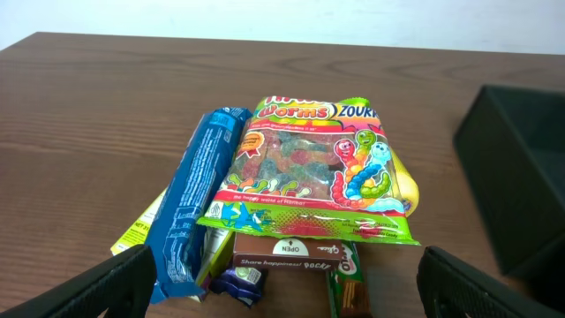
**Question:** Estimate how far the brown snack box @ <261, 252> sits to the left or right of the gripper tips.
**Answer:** 1.5 cm to the left

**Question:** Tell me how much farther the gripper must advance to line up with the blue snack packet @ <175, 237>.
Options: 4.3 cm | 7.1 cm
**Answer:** 7.1 cm

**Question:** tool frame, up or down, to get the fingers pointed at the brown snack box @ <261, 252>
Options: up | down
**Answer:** down

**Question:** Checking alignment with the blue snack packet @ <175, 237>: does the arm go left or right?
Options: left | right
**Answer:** left

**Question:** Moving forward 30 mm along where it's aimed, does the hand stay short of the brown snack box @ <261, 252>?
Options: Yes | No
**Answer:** Yes

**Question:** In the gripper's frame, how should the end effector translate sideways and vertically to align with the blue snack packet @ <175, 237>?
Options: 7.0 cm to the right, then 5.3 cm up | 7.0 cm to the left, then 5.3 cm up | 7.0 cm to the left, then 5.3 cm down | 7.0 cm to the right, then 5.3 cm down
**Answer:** 7.0 cm to the left, then 5.3 cm down

